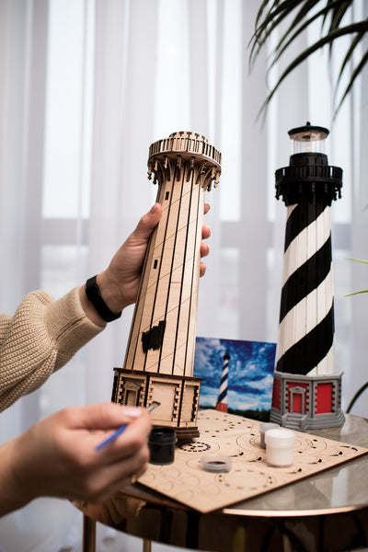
Measured from the camera, the wooden lighthouse model at (170, 287) is 74.3 centimeters away.
The camera's distance to the spot at (192, 143) comes out to 75.4 centimeters.
Checking the postcard of lighthouse at (235, 375) against the paintbrush at (122, 429), the farther from the camera turns out to be the postcard of lighthouse.
The estimated depth of the black and white striped lighthouse model at (306, 291) from the camera is 84.3 centimeters.
